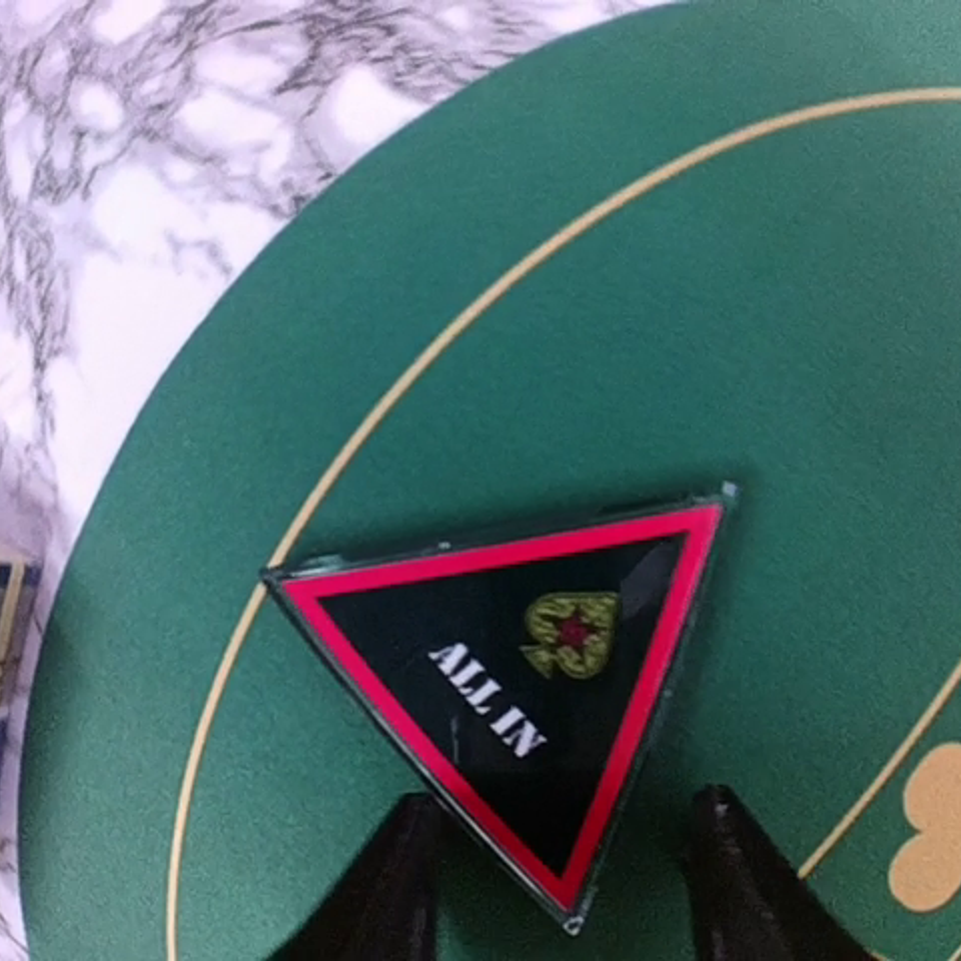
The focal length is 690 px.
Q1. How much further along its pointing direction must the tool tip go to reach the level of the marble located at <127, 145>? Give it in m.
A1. About 0.071m.

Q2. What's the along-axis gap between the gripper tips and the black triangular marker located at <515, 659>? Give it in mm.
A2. Approx. 8mm.

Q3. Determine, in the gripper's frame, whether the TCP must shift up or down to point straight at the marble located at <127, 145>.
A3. Up.

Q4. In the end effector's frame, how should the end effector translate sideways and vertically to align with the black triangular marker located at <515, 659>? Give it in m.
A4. Left by 0.007m; up by 0.027m.

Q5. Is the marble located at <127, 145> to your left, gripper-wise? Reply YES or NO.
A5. YES.

